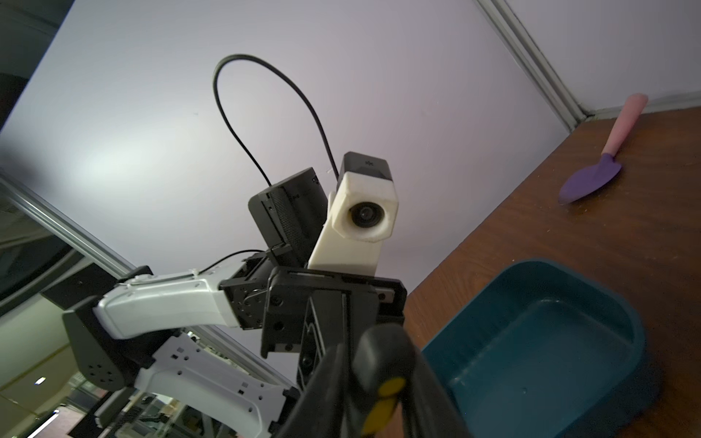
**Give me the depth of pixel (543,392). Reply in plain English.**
Pixel (543,392) appears at a camera distance of 0.266 m.

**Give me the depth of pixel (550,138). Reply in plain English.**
Pixel (550,138) appears at a camera distance of 0.577 m.

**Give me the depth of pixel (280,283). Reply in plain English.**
Pixel (280,283) appears at a camera distance of 0.156 m.

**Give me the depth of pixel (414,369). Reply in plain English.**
Pixel (414,369) appears at a camera distance of 0.069 m.

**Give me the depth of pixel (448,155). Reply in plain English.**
Pixel (448,155) appears at a camera distance of 0.594 m.

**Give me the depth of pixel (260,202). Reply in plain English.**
Pixel (260,202) appears at a camera distance of 0.213 m.

